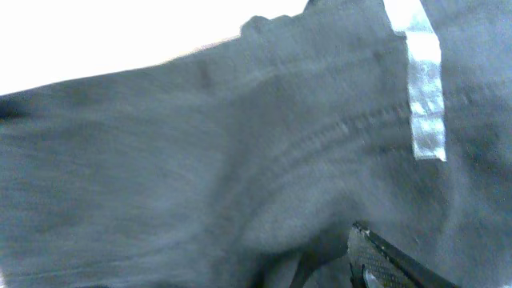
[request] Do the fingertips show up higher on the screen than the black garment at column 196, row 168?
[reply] no
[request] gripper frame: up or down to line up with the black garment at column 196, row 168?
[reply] down
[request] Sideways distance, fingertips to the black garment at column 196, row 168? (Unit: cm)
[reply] 4.9 to the left
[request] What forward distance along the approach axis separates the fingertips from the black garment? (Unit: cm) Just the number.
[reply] 11.1
